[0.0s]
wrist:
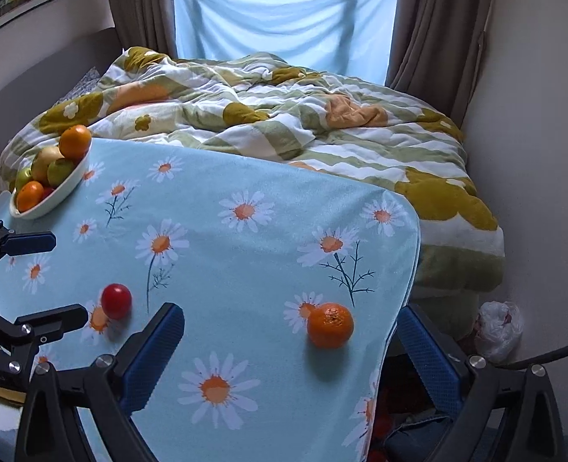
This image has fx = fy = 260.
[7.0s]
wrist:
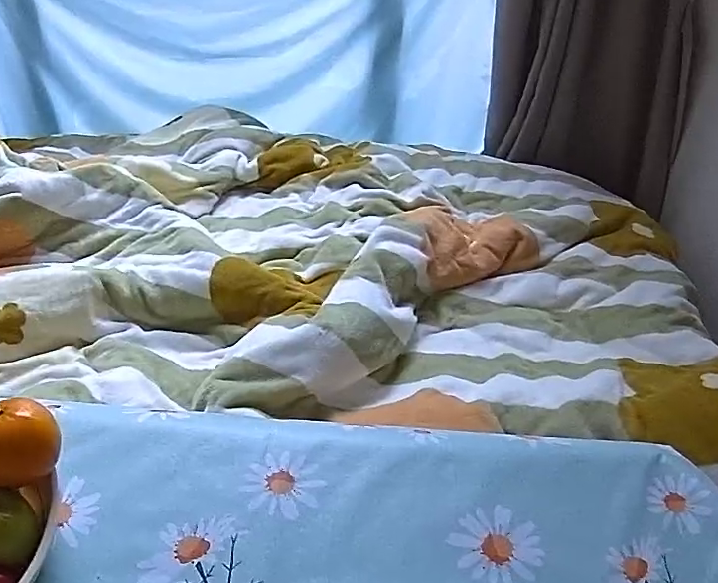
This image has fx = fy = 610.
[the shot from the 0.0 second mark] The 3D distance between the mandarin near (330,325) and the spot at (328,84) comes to 100.1 centimeters.
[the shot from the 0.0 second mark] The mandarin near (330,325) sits 17.2 centimeters from the camera.
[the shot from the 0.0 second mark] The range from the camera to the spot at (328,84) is 90.7 centimeters.
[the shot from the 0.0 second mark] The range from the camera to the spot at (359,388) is 16.3 centimeters.
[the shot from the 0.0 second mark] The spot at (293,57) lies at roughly 122.1 centimeters from the camera.
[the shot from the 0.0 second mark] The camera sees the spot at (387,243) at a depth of 24.8 centimeters.
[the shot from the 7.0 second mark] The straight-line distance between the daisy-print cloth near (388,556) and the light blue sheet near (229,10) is 139.3 centimeters.
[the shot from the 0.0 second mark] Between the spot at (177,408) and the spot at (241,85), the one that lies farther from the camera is the spot at (241,85).
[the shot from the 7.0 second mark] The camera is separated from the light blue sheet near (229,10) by 138.3 centimeters.
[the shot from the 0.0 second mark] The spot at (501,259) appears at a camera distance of 33.0 centimeters.
